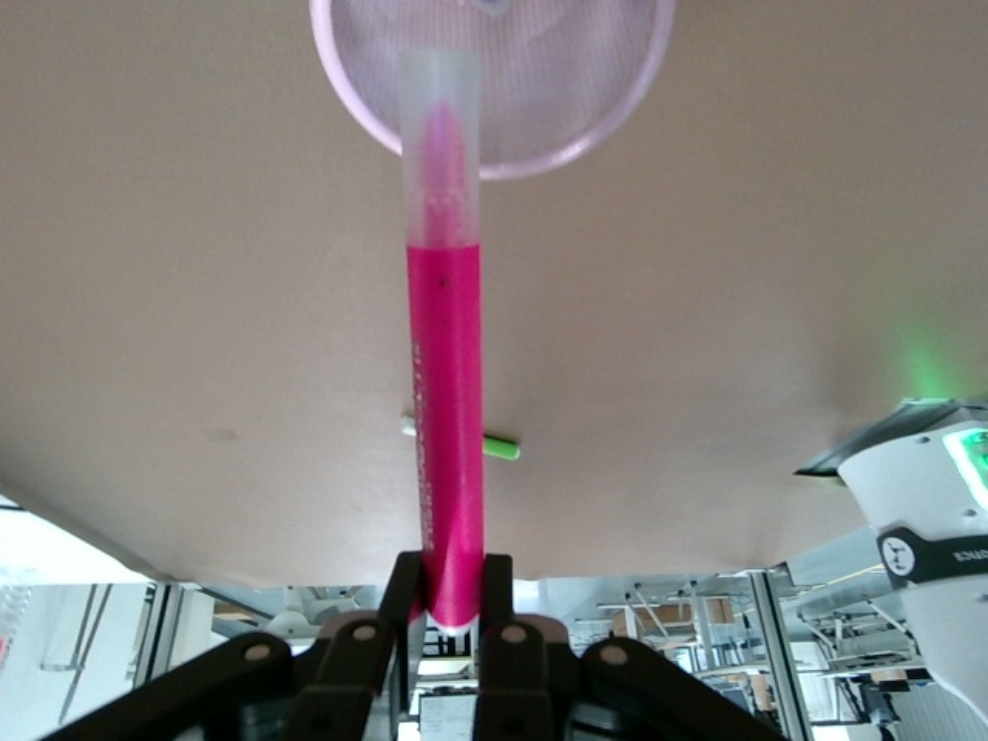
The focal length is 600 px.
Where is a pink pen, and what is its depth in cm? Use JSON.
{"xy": [440, 77], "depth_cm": 10.3}
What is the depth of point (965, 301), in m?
0.421
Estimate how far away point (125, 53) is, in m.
0.247
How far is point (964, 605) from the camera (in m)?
0.537
